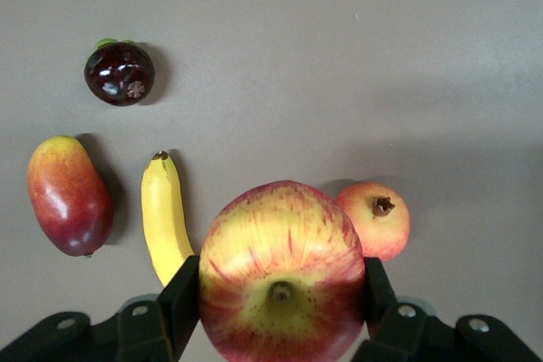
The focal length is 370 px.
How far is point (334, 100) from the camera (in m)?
0.38
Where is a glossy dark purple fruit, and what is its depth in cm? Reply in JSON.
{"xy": [118, 70], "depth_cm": 33.0}
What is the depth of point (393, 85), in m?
0.37
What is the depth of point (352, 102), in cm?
37.8
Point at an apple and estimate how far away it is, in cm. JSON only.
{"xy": [282, 273], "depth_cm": 13.0}
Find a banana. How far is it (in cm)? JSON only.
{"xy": [165, 231], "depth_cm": 36.3}
